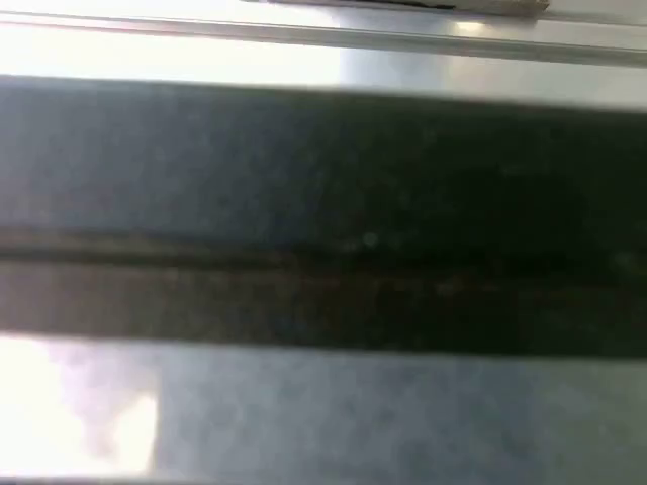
> So is the surface at x=301, y=29 further from the camera than 46 centimeters, would you say?
No
> Find the depth of the surface at x=322, y=36. Reply in plain English.
In camera coordinates, the surface at x=322, y=36 has a depth of 20.1 centimeters.
> Estimate the distance between the camera and the surface at x=61, y=24. Reply in plain English.
The distance between the lens and the surface at x=61, y=24 is 19.6 centimeters.
